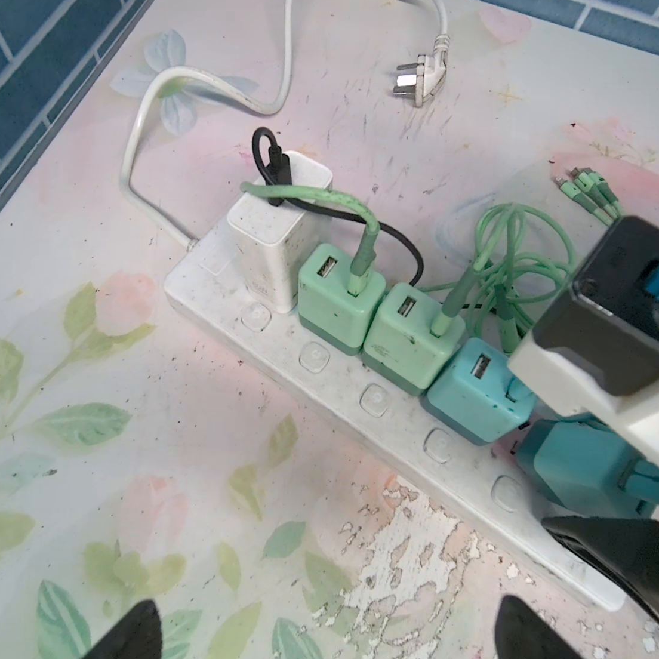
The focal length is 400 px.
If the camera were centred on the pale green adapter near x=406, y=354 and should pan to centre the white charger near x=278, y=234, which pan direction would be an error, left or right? Right.
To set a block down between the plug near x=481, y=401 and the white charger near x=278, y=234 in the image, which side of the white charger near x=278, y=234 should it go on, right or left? Right.
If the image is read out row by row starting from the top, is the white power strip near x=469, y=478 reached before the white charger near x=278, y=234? No.
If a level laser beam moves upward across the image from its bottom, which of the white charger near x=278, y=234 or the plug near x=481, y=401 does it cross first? The plug.
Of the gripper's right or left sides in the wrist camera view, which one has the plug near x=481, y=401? Right.
